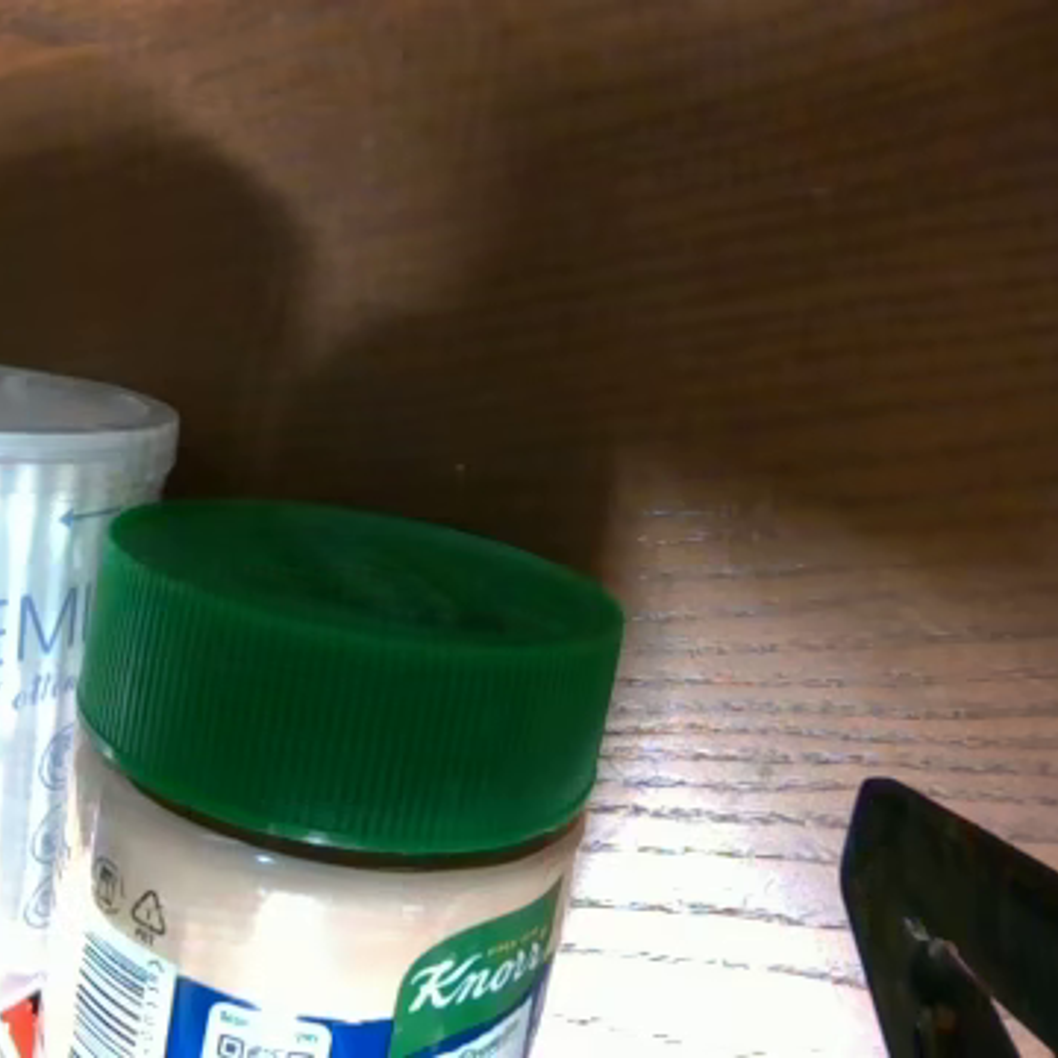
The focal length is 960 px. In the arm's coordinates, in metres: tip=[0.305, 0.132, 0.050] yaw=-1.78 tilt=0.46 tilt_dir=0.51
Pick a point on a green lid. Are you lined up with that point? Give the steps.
Green lid: pixel (348, 680)
Spot straight below the gripper: (391, 874)
Gap right in the picture ~ -0.004 m
Gap up in the picture ~ 0.020 m
Picture right, in the arm's axes = (cos(yaw), sin(yaw)) = (cos(-1.78), sin(-1.78)) = (-0.208, -0.978)
Picture up, in the arm's axes = (-sin(yaw), cos(yaw)) = (0.978, -0.208)
Move = gap right * picture right + gap up * picture up = -0.004 * (-0.208, -0.978) + 0.020 * (0.978, -0.208) = (0.020, 0.000) m
New position = tip + move = (0.305, 0.132) + (0.020, 0.000) = (0.325, 0.132) m
Length of the move = sqrt(0.020**2 + 0.000**2) = 0.02000 m
Lined up (within 0.02 m)? 0.02000 >= 0.02, so no
